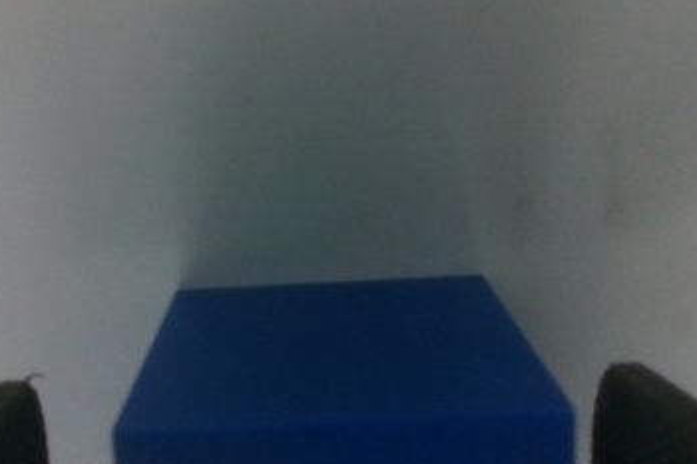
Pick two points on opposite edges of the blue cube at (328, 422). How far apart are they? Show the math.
True span ≈ 5.4 cm
Edges: (116, 422), (572, 422)
Span in the image = 572 - 116 = 456 px
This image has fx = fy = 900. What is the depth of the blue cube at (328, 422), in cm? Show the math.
Depth = focal length · true span / span in the image = 900 · 5.4 / 456 = 10.7 cm
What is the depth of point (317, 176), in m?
0.14
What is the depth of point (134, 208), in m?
0.15
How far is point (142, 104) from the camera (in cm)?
14.2
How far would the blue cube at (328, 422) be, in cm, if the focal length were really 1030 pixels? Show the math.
Depth = focal length · true span / span in the image = 1030 · 5.4 / 456 = 12.2 cm
